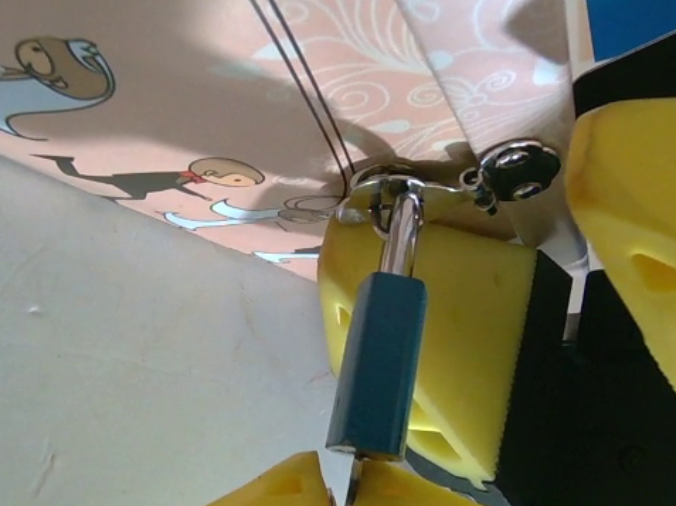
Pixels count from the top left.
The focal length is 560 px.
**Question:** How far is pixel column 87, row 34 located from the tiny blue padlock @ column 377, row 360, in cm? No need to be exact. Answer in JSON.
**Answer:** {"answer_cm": 6}

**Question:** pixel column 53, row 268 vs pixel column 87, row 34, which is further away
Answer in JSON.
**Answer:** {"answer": "pixel column 53, row 268"}

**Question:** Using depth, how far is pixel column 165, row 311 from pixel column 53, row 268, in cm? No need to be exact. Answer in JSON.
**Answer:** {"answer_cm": 3}

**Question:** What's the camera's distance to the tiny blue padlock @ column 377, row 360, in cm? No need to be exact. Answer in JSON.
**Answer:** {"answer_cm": 8}

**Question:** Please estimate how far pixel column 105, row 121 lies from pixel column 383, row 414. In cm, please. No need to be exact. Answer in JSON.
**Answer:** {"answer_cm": 6}

